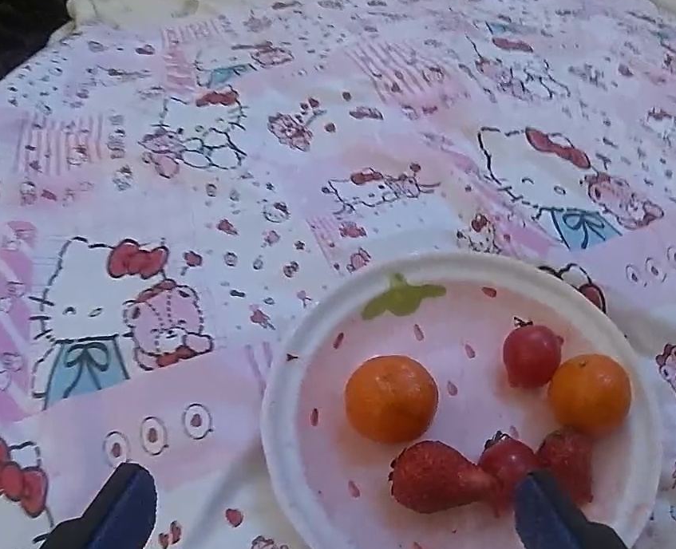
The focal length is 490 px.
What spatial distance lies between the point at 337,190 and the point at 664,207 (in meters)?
0.247

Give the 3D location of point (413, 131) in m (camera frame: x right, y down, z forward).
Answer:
(0.061, -0.118, 0.387)

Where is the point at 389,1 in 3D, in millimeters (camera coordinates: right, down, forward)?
(74, -403, 642)

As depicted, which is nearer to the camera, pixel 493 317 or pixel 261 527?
pixel 261 527

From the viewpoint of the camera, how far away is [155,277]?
0.282 m

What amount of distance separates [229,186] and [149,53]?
14.32 inches

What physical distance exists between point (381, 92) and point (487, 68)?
0.123 m

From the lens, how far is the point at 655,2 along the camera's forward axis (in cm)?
65.5

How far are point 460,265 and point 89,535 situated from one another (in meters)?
0.244

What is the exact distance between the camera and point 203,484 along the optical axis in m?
0.205

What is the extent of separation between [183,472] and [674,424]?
26.1cm

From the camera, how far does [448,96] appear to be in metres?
0.418

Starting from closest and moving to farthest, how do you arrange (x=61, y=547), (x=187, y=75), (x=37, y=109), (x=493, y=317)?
(x=61, y=547) < (x=493, y=317) < (x=37, y=109) < (x=187, y=75)

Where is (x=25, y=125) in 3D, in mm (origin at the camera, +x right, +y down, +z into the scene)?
(-286, -148, 375)

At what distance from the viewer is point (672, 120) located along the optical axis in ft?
1.321

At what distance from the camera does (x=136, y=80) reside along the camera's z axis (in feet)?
1.608

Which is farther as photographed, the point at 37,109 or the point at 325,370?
the point at 37,109

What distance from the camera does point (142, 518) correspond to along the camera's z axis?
96 mm

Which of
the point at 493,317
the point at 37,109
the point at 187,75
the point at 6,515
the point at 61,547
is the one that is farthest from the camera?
the point at 187,75

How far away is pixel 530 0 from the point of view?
66.9 centimetres

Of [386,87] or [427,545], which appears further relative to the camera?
[386,87]

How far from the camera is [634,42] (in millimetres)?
548

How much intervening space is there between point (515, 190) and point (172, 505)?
296 mm
